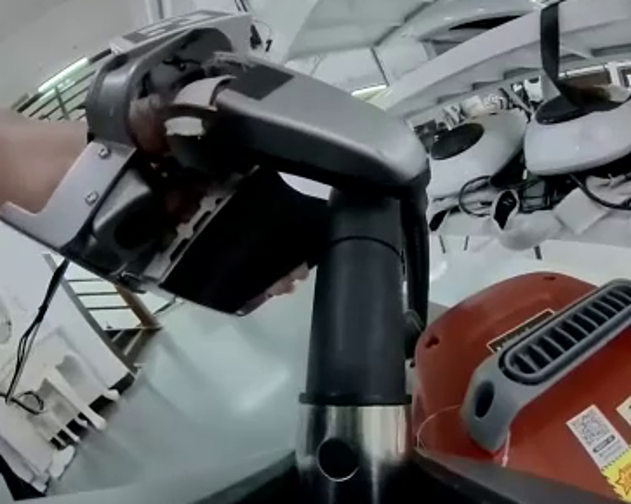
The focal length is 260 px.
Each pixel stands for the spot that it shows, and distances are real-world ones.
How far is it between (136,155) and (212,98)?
0.04 m

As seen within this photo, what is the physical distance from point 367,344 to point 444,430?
3.72 inches

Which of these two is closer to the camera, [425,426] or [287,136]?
[287,136]

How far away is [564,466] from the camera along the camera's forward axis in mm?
61

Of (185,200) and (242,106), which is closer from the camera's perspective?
(242,106)

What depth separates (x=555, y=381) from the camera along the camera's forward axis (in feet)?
0.24

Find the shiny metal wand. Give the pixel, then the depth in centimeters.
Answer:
(353, 442), 6.3 centimeters

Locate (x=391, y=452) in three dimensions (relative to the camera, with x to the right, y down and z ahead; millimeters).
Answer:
(22, 61, 63)

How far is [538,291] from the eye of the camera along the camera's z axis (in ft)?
0.54

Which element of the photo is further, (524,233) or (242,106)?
(524,233)

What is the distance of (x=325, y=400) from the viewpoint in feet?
0.24

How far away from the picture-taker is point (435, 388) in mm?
142

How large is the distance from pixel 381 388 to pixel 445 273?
1.39 meters

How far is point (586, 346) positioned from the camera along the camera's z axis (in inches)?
2.99

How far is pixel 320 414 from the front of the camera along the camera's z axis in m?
0.07

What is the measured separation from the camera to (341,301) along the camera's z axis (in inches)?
3.47

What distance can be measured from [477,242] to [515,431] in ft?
5.58

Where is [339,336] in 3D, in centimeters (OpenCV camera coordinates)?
(0.8, 2.8, 8.3)

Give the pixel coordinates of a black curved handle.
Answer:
(324,129)
